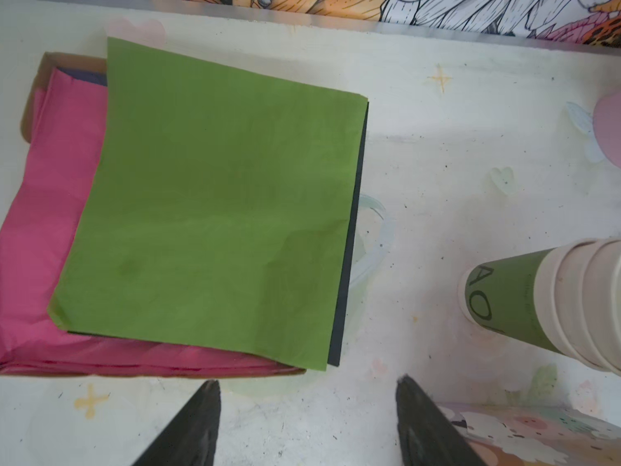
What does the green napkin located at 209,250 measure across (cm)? About 19.4 cm
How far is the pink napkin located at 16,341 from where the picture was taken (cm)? About 18.1 cm
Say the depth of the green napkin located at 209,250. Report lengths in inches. About 8.2 in
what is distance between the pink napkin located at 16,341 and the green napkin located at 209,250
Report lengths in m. About 0.131 m
